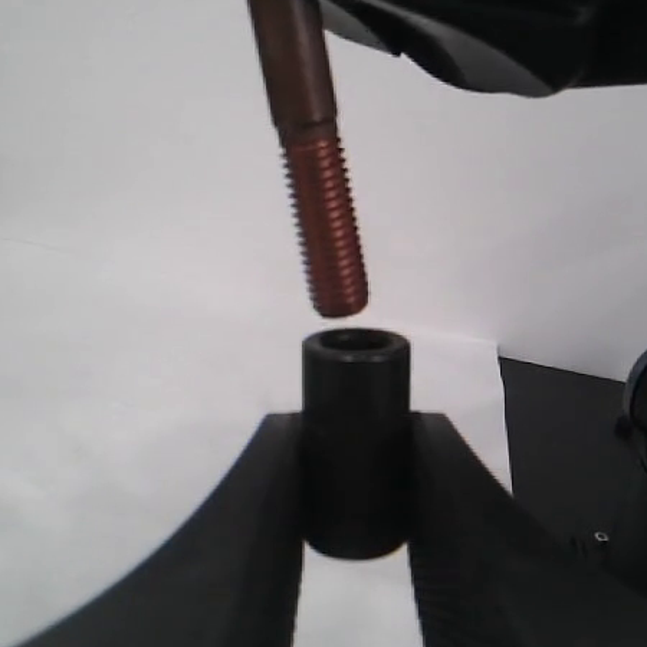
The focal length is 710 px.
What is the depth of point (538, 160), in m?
0.657
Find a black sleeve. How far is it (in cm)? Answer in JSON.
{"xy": [354, 437], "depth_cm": 10.5}
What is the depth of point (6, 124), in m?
0.760
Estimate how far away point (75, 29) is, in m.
0.708
